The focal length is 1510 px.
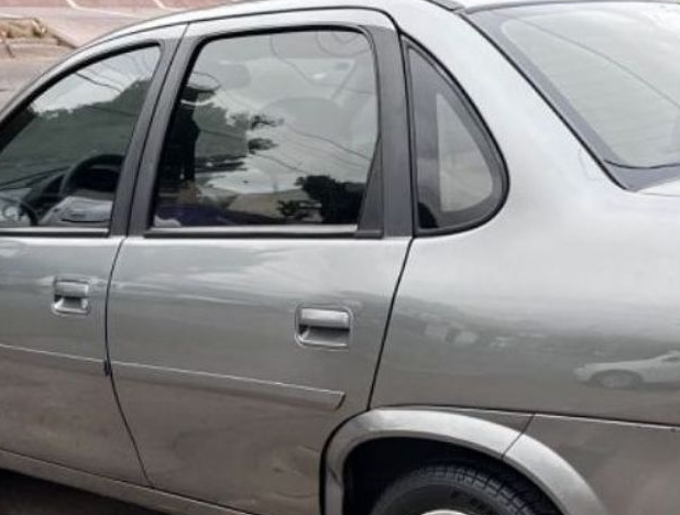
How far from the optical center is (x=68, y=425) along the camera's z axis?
421 centimetres

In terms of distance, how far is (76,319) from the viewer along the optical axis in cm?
408

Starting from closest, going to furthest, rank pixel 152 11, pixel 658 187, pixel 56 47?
pixel 658 187 → pixel 56 47 → pixel 152 11

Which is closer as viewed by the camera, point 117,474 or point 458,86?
point 458,86

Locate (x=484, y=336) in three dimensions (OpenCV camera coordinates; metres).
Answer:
(0.30, 0.16, 3.13)

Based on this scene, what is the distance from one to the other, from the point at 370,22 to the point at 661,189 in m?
0.91

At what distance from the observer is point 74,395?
414 cm

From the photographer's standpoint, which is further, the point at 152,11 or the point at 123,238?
the point at 152,11

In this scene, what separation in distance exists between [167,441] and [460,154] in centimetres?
114

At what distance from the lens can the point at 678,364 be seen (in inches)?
112

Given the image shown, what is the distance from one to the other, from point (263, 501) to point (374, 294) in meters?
0.69

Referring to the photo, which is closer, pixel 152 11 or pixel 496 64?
pixel 496 64

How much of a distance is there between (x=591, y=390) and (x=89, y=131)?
1.92m

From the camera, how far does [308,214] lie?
365 centimetres

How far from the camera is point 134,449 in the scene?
4037mm

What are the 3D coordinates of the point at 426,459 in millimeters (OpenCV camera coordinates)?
(192, 451, 3346)

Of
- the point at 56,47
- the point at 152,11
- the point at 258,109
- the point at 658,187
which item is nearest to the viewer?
the point at 658,187

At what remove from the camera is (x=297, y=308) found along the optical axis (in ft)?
11.5

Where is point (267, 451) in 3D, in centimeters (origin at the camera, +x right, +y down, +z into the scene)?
(-17, 47, 365)

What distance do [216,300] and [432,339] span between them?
0.69 metres

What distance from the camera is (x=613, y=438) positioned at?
294 centimetres

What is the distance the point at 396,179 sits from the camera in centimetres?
346

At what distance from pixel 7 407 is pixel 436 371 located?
167 centimetres
